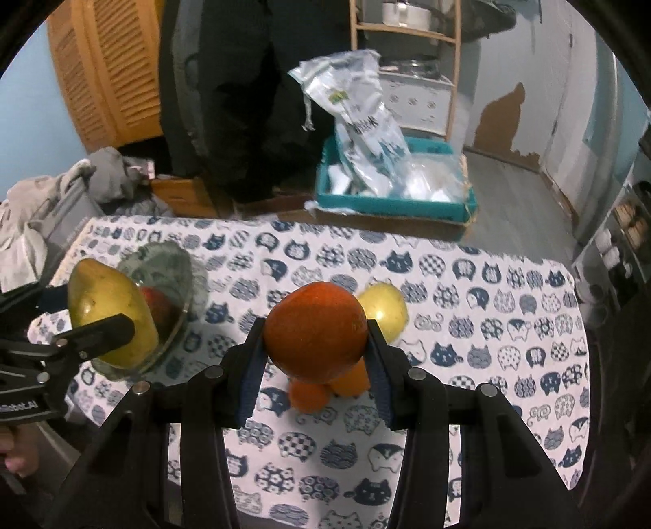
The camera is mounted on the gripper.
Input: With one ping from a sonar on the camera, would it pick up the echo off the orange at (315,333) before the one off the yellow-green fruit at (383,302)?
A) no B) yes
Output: B
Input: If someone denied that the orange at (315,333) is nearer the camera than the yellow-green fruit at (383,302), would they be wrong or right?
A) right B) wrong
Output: B
